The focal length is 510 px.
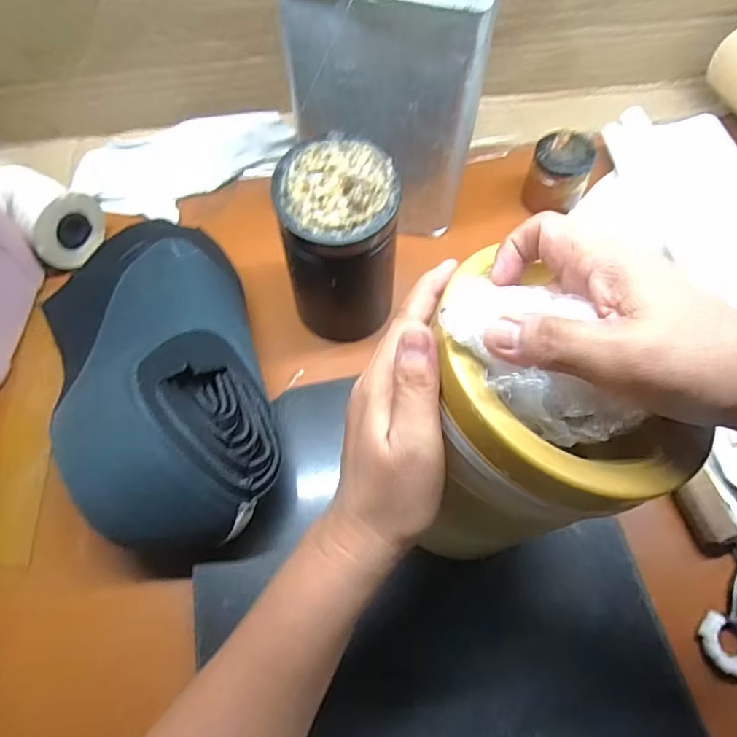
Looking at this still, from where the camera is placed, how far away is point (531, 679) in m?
0.341

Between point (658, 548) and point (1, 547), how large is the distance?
51.1 centimetres

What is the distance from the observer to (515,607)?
359mm

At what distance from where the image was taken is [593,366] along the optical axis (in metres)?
0.203

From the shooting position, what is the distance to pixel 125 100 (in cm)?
54.4

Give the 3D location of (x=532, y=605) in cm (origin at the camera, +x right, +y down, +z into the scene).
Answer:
(11.5, 16.6, 35.9)

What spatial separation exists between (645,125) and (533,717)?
0.573 m

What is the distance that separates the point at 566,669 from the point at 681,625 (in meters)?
0.108

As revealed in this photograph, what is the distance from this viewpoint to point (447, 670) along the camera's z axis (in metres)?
0.344

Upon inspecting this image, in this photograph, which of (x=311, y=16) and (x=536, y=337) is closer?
(x=536, y=337)

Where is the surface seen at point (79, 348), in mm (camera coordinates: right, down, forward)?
(-248, -18, 439)

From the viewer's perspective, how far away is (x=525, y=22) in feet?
1.716

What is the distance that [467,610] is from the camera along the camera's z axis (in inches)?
14.20

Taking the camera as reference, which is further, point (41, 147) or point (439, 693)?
point (41, 147)

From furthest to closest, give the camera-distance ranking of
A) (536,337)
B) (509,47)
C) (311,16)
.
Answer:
(509,47), (311,16), (536,337)

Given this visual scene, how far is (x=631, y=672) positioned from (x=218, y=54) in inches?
24.94

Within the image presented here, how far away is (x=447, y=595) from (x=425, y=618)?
2.2cm

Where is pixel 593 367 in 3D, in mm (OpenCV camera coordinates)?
(89, 0, 202)

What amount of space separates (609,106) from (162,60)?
0.504 meters

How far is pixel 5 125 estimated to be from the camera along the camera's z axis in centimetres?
52.3

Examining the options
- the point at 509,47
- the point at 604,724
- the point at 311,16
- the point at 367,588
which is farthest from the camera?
the point at 509,47

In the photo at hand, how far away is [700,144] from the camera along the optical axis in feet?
1.787

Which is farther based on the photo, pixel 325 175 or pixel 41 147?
pixel 41 147
